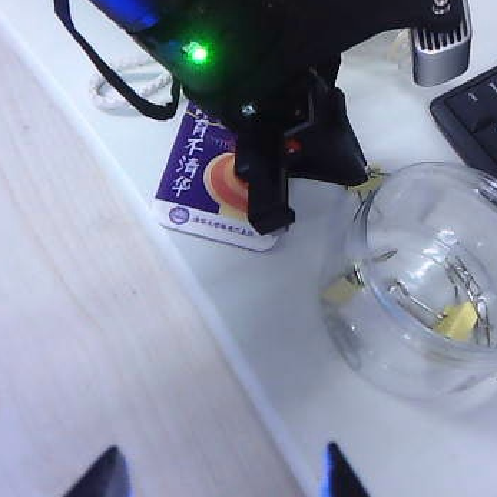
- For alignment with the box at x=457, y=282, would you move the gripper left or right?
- right
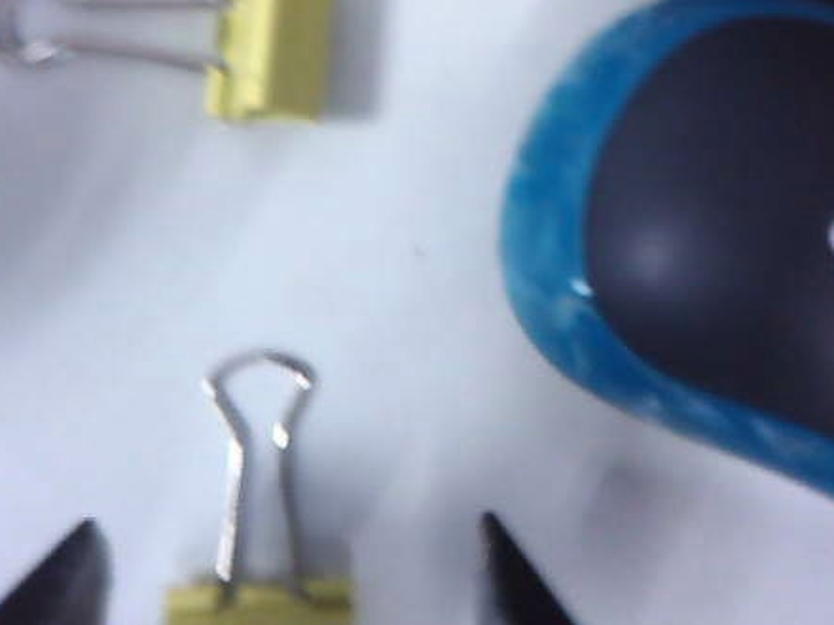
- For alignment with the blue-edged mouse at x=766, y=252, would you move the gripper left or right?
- right
